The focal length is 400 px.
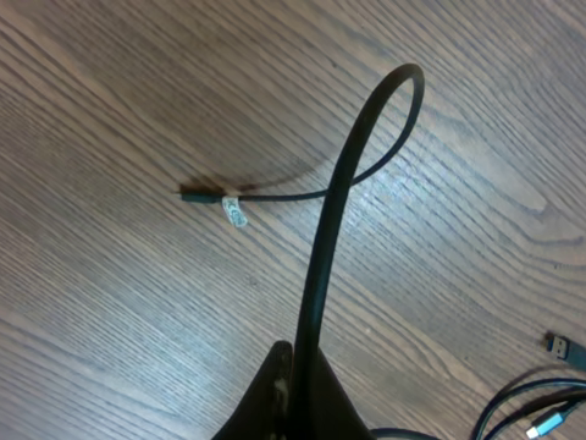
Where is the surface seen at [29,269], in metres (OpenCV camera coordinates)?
(-0.173, 0.033, 0.262)

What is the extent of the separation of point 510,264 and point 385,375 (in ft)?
0.393

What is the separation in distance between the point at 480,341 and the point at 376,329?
0.079 m

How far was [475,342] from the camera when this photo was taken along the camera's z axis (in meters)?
0.286

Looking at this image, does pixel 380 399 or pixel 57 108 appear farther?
pixel 380 399

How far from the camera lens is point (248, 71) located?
0.775 feet

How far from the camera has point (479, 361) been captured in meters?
0.290

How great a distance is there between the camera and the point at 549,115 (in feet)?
0.813

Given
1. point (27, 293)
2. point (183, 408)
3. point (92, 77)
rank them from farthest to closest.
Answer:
1. point (183, 408)
2. point (27, 293)
3. point (92, 77)

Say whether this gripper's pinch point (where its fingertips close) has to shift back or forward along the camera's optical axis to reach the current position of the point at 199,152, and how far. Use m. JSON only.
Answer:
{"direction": "forward", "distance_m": 0.152}

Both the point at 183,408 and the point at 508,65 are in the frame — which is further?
the point at 183,408

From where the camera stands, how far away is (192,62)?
234 mm

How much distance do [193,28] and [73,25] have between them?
68 mm

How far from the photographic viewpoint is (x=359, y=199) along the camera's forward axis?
10.12 inches

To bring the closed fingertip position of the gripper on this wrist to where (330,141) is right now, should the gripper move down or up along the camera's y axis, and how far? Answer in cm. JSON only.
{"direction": "up", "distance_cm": 8.3}

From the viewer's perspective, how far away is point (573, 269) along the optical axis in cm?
27.5

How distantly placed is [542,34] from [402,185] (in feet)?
0.402

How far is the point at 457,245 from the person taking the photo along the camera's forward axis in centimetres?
26.7

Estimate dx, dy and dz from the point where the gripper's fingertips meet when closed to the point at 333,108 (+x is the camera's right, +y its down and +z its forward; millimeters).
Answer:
(24, -102, 148)

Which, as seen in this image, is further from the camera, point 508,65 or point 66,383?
point 66,383

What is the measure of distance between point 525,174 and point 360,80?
12.6cm

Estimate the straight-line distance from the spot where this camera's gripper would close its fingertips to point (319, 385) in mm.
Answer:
27

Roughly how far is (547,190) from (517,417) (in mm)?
179

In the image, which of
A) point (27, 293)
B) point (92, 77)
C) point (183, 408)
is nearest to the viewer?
point (92, 77)

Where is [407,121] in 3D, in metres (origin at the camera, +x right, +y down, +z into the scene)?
(0.071, -0.061, 0.246)

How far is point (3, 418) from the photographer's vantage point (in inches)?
11.40

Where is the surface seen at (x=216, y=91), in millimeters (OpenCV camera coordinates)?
(-46, -77, 238)
